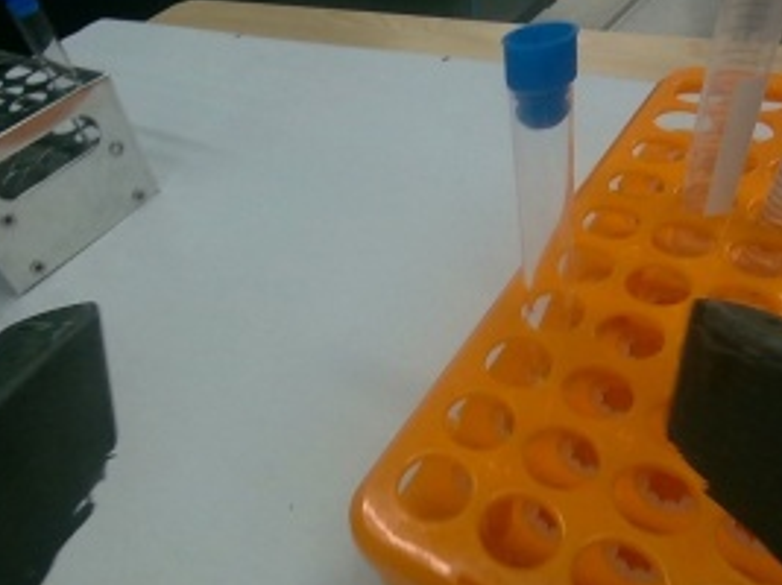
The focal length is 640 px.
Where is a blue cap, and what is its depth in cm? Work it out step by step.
Pixel: (540, 45)
Edges: (508, 74), (575, 74)
Span in pixels = 575 - 508 = 67 px
True span ~ 1.5 cm
Depth = focal length * true span / span in pixels = 640 * 1.5 / 67 = 14.3 cm
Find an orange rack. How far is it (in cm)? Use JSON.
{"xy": [540, 527], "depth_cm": 14.9}
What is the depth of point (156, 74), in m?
0.503
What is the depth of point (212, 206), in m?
0.357
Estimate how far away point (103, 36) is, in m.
0.594
